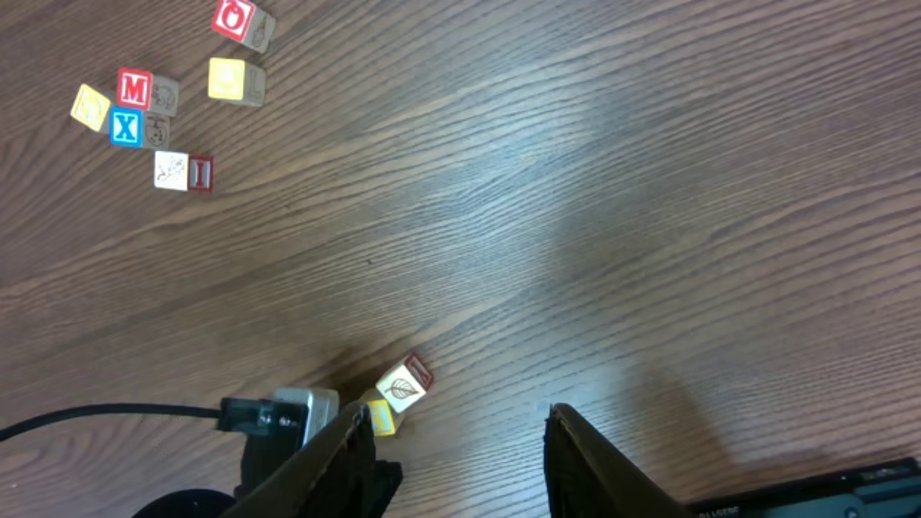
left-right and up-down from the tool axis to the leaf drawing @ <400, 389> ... 0.05m left / 0.18m down
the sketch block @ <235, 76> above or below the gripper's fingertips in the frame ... above
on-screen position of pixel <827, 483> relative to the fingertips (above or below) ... below
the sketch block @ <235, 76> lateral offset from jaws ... 0.17m left
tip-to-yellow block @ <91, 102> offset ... 0.30m left / 0.03m up / 0.33m forward
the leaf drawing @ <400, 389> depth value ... 0.37m
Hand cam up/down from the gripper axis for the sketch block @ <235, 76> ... up
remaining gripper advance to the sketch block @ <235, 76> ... 0.31m
